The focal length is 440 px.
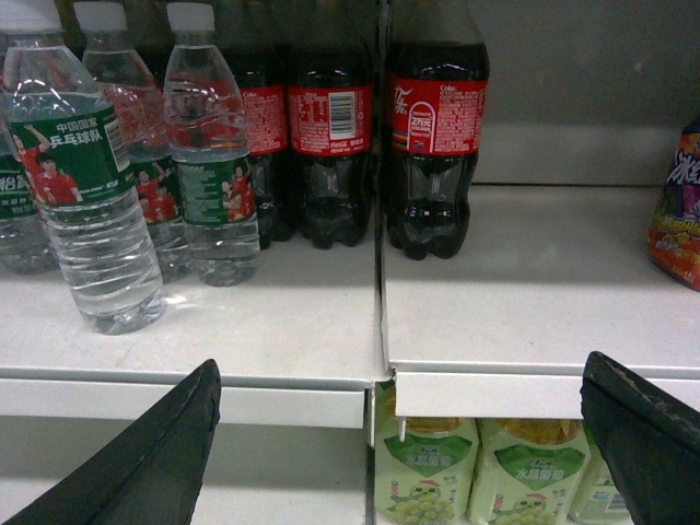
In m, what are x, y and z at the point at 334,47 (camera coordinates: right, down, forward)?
(-0.020, -0.191, 0.367)

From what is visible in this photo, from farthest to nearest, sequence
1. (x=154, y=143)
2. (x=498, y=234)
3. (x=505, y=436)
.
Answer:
(x=498, y=234), (x=505, y=436), (x=154, y=143)

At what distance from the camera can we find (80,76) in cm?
26.4

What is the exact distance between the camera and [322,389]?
1.005 feet

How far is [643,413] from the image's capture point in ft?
0.262

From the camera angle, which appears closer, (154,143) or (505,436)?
(154,143)

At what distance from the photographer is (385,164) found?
0.450m

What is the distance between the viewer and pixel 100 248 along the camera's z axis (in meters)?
0.297

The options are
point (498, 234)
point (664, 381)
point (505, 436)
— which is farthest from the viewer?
point (498, 234)

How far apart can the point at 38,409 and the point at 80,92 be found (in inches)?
8.63

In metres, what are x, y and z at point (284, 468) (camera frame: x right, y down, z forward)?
(-0.088, 0.236, 0.523)

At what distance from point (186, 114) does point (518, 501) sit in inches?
17.63

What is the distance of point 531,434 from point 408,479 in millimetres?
124

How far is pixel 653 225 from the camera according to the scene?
410 mm

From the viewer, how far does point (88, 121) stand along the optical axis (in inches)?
10.37

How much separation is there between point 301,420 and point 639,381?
25.4 cm

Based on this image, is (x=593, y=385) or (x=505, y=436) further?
(x=505, y=436)

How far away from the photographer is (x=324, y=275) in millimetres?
417

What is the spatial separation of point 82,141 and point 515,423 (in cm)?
39.4

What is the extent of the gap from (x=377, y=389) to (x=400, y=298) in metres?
0.092

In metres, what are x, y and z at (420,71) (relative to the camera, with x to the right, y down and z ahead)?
(0.050, -0.162, 0.349)

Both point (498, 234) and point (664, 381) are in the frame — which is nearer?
point (664, 381)

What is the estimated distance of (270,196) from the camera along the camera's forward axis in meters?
0.428
